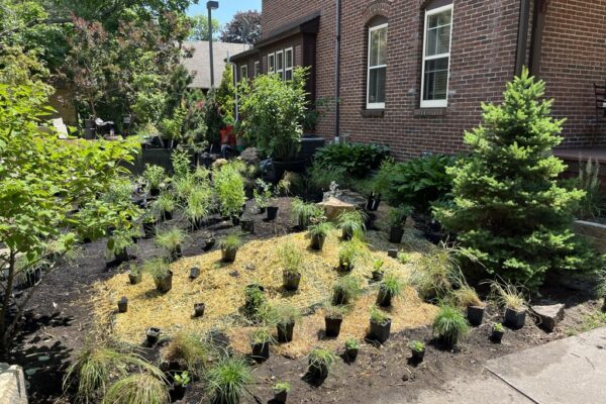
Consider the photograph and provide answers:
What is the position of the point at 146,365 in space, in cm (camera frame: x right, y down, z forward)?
(-93, 98, 255)

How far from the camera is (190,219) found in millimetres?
5816

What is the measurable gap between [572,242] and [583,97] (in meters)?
4.24

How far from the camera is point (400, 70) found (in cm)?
891

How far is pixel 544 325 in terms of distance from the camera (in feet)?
11.8

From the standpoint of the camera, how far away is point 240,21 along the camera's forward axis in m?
52.2

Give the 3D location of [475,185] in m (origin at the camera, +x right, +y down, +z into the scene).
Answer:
(1.79, -0.17, 4.41)

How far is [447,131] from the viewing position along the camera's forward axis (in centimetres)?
784

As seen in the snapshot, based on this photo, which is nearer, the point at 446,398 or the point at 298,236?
the point at 446,398

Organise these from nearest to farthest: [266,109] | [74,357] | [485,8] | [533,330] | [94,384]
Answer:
[94,384] → [74,357] → [533,330] → [485,8] → [266,109]

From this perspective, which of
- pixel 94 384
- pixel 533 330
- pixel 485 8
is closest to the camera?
pixel 94 384

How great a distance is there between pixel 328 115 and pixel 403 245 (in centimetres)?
708

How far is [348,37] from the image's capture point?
10.6m

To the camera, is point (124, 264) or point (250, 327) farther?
point (124, 264)

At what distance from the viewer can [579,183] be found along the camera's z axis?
5.39 m

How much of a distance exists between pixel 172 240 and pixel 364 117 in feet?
22.0

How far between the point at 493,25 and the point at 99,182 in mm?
6519

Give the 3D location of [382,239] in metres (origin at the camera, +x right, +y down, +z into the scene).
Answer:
(1.02, 0.49, 5.48)

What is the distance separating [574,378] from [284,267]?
248 centimetres

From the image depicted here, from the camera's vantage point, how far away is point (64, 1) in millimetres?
23203

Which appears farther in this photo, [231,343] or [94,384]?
[231,343]

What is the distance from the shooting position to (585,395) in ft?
9.01

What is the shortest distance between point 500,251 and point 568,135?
14.0 ft
